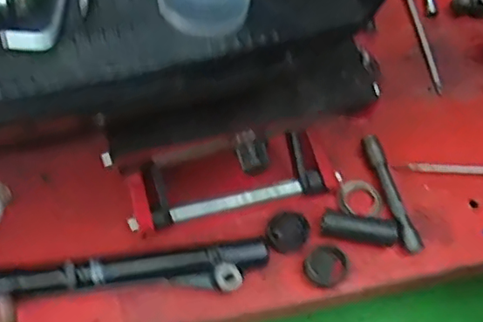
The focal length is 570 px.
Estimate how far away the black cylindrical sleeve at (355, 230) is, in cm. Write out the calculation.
Edges: (320, 222), (399, 235)
Physical size ~ 8.8 cm
Size in pixels = sqrt((399 - 320)**2 + (235 - 222)**2) = 80 px
Distance from the camera = focal length * physical size / size in pixels = 570 * 8.8 / 80 = 62.7 cm
